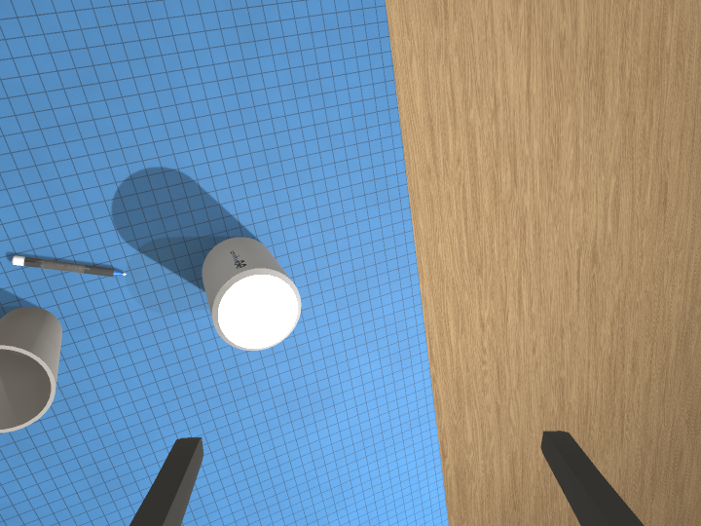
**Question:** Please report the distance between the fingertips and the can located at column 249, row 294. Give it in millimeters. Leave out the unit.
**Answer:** 273

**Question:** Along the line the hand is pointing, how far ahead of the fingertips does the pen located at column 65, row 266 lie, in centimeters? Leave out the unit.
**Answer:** 30.3

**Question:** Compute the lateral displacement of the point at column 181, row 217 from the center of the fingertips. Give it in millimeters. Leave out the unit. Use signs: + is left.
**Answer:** +157

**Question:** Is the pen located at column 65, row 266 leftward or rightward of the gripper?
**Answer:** left

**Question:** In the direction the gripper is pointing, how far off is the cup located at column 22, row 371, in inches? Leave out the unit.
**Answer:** 10.6

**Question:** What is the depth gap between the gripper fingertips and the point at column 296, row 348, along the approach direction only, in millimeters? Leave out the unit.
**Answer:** 376

